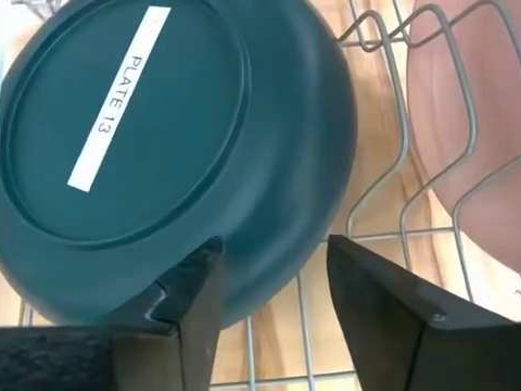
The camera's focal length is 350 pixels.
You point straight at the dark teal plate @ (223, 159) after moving 2.1 centimeters left and 2.5 centimeters up.
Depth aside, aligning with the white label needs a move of 7.4 centimeters left and 2.1 centimeters up.
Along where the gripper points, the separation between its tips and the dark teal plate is 1.7 centimeters.
